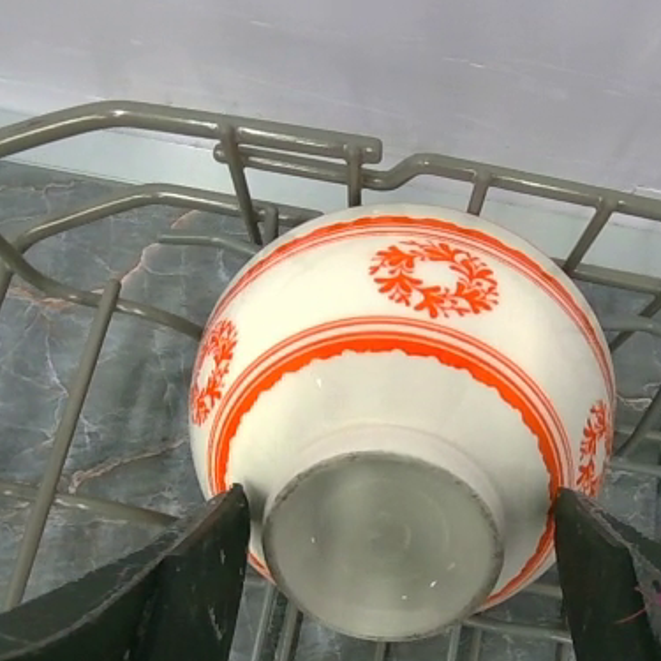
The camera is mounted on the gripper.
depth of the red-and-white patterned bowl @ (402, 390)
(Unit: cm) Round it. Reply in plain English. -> I'd estimate 13 cm.
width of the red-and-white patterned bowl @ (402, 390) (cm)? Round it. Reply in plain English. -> It measures about 9 cm.
